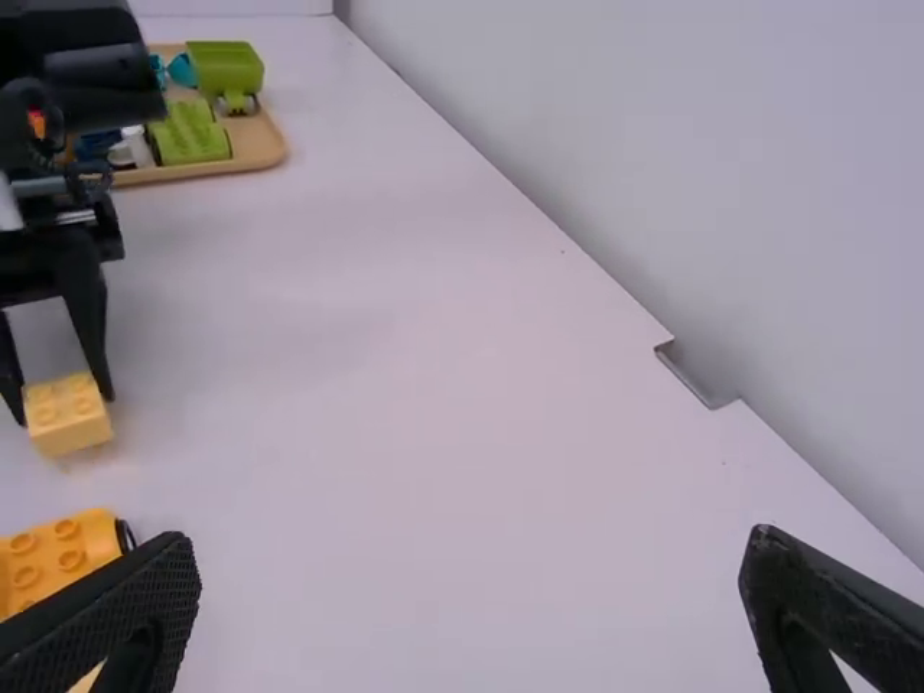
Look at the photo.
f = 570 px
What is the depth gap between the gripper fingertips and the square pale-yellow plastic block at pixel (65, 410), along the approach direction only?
6.4 in.
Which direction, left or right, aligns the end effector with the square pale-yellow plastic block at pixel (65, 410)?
Left.
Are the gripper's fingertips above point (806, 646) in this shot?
Yes.
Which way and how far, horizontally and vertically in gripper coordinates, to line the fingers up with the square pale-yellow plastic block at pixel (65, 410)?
7.7 in left / 2.8 in down.
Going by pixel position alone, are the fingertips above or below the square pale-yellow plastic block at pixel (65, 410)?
Below.
